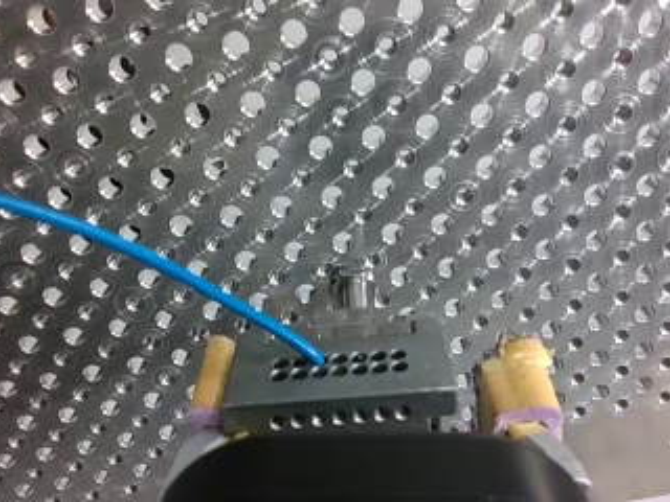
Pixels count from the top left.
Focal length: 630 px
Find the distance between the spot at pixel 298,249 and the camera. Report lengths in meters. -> 0.249
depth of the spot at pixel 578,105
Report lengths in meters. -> 0.221
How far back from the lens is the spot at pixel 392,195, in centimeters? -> 23.7
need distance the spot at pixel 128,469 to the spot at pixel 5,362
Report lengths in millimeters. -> 75
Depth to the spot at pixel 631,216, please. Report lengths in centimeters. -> 24.0
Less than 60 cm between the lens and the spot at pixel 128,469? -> yep
